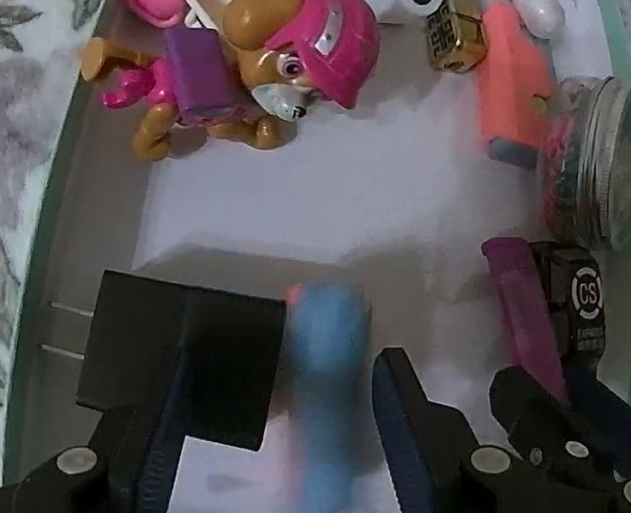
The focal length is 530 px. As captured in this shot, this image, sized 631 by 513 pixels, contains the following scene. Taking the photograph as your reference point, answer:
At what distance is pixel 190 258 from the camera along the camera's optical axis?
0.17 meters

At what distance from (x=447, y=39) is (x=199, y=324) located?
14.9cm

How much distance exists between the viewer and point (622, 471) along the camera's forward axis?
0.437 feet

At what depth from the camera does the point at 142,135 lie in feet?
0.48

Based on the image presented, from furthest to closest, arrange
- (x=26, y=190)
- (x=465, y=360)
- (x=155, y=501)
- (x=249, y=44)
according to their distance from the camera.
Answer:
(x=465, y=360), (x=26, y=190), (x=249, y=44), (x=155, y=501)

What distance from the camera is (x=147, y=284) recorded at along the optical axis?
13.4 centimetres

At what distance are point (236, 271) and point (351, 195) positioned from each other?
5.0 centimetres

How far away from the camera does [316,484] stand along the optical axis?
0.15 metres

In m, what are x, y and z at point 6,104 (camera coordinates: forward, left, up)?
(0.155, 0.107, 0.052)

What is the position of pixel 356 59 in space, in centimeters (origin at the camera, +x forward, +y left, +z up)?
(12.7, -1.1, 5.0)

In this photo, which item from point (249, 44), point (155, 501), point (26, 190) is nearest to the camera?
point (155, 501)

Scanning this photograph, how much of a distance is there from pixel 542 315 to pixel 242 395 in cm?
10.7

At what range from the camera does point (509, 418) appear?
153mm

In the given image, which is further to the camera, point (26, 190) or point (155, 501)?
point (26, 190)

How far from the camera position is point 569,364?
0.572ft

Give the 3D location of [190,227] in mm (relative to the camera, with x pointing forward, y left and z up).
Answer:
(166, 40, 9)

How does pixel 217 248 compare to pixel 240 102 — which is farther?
pixel 217 248

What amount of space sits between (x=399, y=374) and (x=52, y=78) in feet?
0.49

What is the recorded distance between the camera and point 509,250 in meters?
0.18

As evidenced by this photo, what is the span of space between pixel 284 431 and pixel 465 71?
6.35 inches

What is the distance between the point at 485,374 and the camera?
0.19 metres

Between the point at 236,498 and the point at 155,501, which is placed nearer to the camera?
the point at 155,501

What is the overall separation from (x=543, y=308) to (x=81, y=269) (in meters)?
0.15
